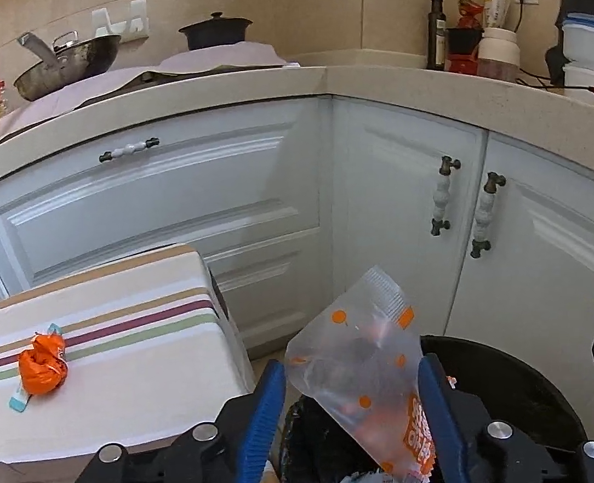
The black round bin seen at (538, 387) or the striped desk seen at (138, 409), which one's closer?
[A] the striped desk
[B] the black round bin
A
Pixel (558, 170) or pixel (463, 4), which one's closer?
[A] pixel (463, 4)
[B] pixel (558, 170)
B
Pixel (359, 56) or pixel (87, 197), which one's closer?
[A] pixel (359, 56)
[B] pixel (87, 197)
B
